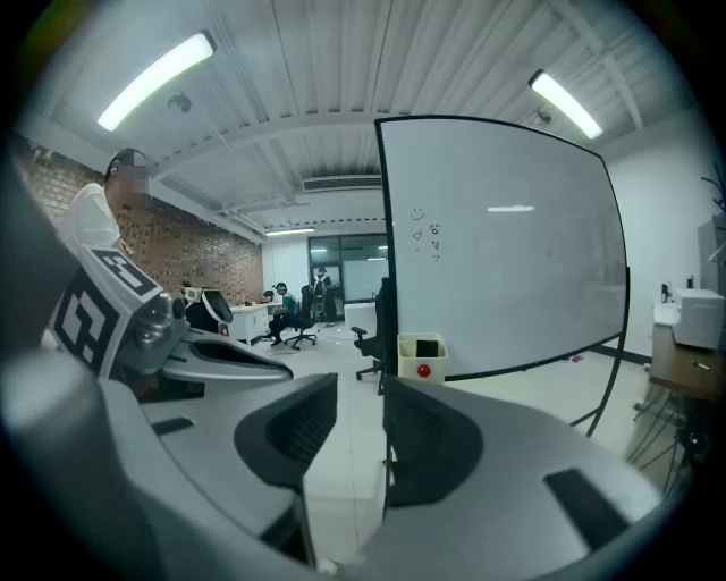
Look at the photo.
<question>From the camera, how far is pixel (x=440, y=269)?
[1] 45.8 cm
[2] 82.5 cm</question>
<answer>[1]</answer>
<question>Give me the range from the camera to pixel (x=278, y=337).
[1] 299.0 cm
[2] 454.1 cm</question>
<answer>[1]</answer>
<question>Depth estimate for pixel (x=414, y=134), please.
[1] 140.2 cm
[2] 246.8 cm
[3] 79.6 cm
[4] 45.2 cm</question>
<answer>[4]</answer>
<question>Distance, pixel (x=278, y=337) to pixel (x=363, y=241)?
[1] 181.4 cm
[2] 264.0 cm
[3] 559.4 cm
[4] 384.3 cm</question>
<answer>[2]</answer>
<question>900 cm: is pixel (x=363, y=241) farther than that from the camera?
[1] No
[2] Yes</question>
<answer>[1]</answer>
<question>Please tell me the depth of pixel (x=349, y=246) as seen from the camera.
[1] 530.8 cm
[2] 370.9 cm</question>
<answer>[2]</answer>
